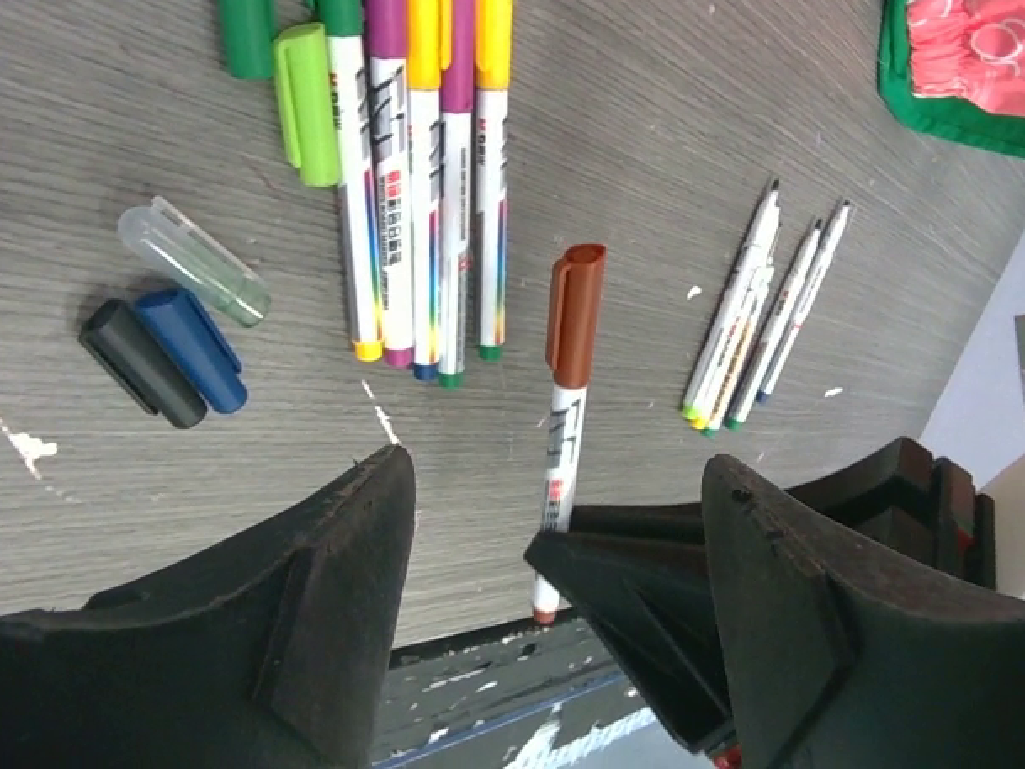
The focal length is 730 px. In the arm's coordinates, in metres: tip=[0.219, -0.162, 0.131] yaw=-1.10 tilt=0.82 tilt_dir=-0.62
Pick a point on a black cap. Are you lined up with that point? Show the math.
Black cap: pixel (118, 340)
Where the gripper would land if lowered straight down: (294, 289)
Error right in the image ≈ -0.051 m
Error up in the image ≈ 0.004 m
Image right, in the arm's axes = (cos(yaw), sin(yaw)) = (cos(-1.10), sin(-1.10)) = (0.454, -0.891)
Image up, in the arm's axes = (-sin(yaw), cos(yaw)) = (0.891, 0.454)
Move = error right · image right + error up · image up = -0.051 · (0.454, -0.891) + 0.004 · (0.891, 0.454) = (-0.020, 0.047) m
Target = tip + move = (0.219, -0.162) + (-0.020, 0.047) = (0.199, -0.115) m
Length of the move = √((-0.020)² + 0.047²) = 0.051 m
Lined up (within 0.02 m)? 0.051 ≥ 0.02, so no
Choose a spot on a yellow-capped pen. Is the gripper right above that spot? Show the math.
Yellow-capped pen: pixel (495, 179)
Where the gripper would land if lowered straight down: (294, 289)
Error right in the image ≈ 0.070 m
Error up in the image ≈ 0.023 m
Image right, in the arm's axes = (cos(yaw), sin(yaw)) = (cos(-1.10), sin(-1.10)) = (0.454, -0.891)
Image up, in the arm's axes = (-sin(yaw), cos(yaw)) = (0.891, 0.454)
Move = error right · image right + error up · image up = 0.070 · (0.454, -0.891) + 0.023 · (0.891, 0.454) = (0.052, -0.052) m
Target = tip + move = (0.219, -0.162) + (0.052, -0.052) = (0.271, -0.214) m
Length of the move = √(0.052² + (-0.052)²) = 0.074 m
Lined up (within 0.02 m)? 0.074 ≥ 0.02, so no
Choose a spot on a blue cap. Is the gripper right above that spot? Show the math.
Blue cap: pixel (172, 313)
Where the gripper would land if lowered straight down: (294, 289)
Error right in the image ≈ -0.038 m
Error up in the image ≈ 0.008 m (measured in the arm's xy plane; from this camera angle, the point appears below the landing spot)
Image right, in the arm's axes = (cos(yaw), sin(yaw)) = (cos(-1.10), sin(-1.10)) = (0.454, -0.891)
Image up, in the arm's axes = (-sin(yaw), cos(yaw)) = (0.891, 0.454)
Move = error right · image right + error up · image up = -0.038 · (0.454, -0.891) + 0.008 · (0.891, 0.454) = (-0.010, 0.037) m
Target = tip + move = (0.219, -0.162) + (-0.010, 0.037) = (0.209, -0.125) m
Length of the move = √((-0.010)² + 0.037²) = 0.038 m
Lined up (within 0.02 m)? 0.038 ≥ 0.02, so no
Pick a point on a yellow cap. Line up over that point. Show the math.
Yellow cap: pixel (495, 78)
Where the gripper would land if lowered straight down: (294, 289)
Error right in the image ≈ 0.071 m
Error up in the image ≈ 0.055 m
Image right, in the arm's axes = (cos(yaw), sin(yaw)) = (cos(-1.10), sin(-1.10)) = (0.454, -0.891)
Image up, in the arm's axes = (-sin(yaw), cos(yaw)) = (0.891, 0.454)
Move = error right · image right + error up · image up = 0.071 · (0.454, -0.891) + 0.055 · (0.891, 0.454) = (0.081, -0.038) m
Target = tip + move = (0.219, -0.162) + (0.081, -0.038) = (0.300, -0.200) m
Length of the move = √(0.081² + (-0.038)²) = 0.089 m
Lined up before moving (within 0.02 m)? 0.089 ≥ 0.02, so no
